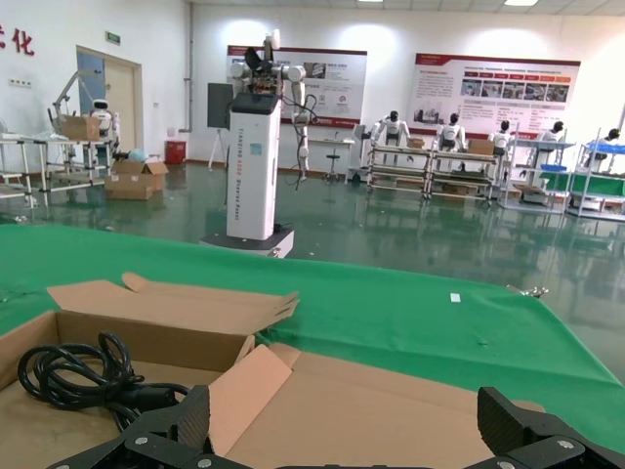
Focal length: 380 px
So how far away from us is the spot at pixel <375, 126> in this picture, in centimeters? Its depth is about 611.6cm.
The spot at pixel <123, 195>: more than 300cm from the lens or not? Yes
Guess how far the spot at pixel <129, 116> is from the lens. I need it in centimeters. Approximately 598.8cm.
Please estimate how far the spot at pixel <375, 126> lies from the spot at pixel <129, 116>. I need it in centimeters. Best guess: 389.7cm.
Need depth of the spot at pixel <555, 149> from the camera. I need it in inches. The camera is 213.0in from the spot at pixel <555, 149>.
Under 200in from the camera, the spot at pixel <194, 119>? No
